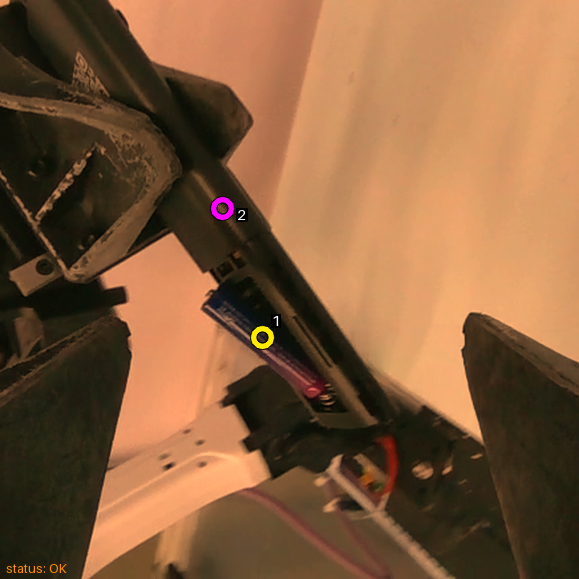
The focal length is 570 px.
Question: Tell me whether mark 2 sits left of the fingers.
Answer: Yes.

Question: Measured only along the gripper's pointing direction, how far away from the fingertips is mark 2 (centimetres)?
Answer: 2.3 centimeters.

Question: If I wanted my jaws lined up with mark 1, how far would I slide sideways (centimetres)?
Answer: 0.9 centimeters left.

